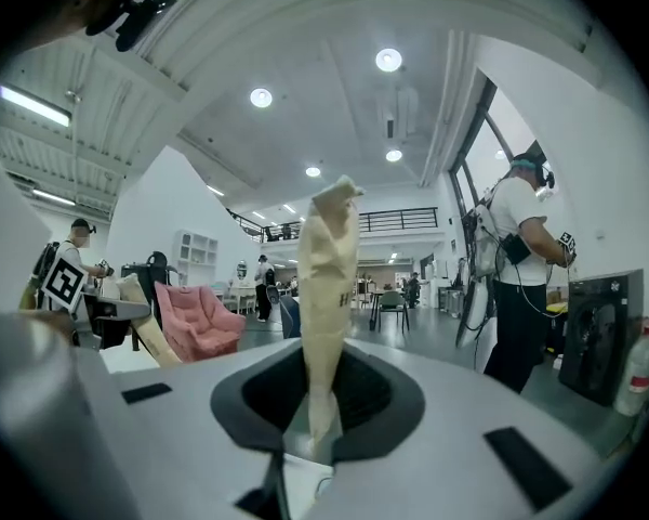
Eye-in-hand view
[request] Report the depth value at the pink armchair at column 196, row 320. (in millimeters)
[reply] 1240 millimeters.
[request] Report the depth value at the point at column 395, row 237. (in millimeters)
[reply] 5567 millimeters.
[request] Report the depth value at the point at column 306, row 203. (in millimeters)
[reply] 8347 millimeters.
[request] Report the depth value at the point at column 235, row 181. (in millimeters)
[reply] 6744 millimeters.
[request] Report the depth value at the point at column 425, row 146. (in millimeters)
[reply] 4277 millimeters.
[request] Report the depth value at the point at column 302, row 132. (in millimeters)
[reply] 4577 millimeters.
